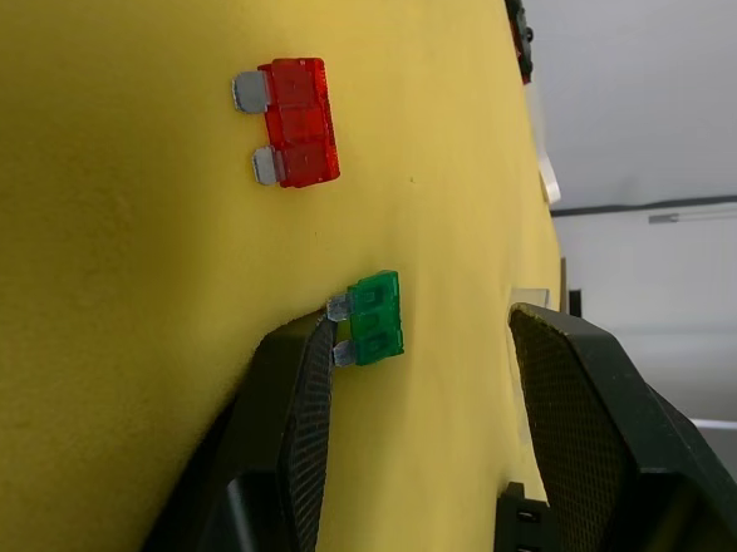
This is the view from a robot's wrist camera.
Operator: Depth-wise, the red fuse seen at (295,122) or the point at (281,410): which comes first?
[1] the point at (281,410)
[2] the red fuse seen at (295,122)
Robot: 1
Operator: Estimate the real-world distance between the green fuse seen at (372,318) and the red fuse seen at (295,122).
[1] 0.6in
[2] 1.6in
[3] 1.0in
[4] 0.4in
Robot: 2
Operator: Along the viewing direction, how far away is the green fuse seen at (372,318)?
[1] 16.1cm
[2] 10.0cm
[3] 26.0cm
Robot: 2
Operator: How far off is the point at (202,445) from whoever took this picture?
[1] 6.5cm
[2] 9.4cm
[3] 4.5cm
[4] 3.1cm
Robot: 1
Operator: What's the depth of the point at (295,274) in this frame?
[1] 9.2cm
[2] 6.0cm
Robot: 1
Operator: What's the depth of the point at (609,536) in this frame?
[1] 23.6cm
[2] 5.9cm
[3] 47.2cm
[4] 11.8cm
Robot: 2
